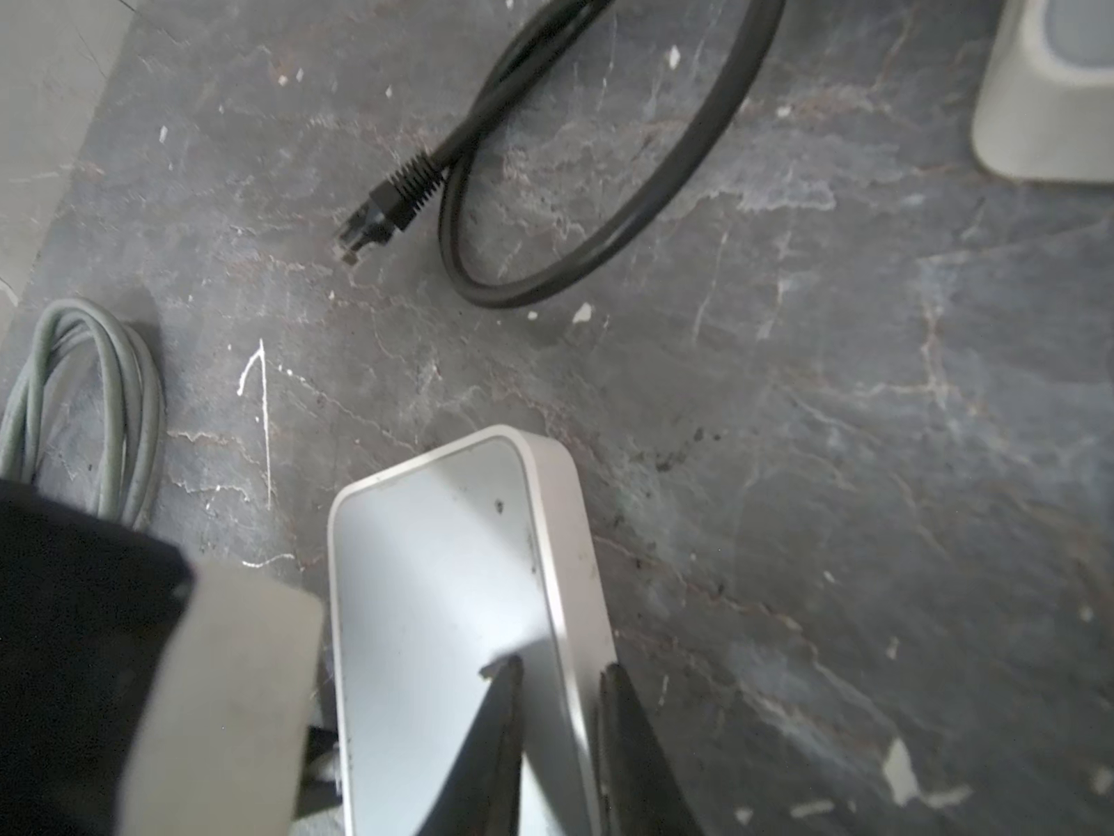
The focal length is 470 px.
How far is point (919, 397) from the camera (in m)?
0.090
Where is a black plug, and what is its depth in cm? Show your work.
Pixel: (400, 196)
Endpoints: (342, 261), (431, 161)
Apparent size = sqrt((431 - 342)^2 + (261 - 161)^2) = 134 px
Real size ≈ 4.1 cm
Depth = focal length * real size / apparent size = 470 * 4.1 / 134 = 14.4 cm
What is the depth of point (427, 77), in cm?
17.5
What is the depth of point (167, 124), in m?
0.287
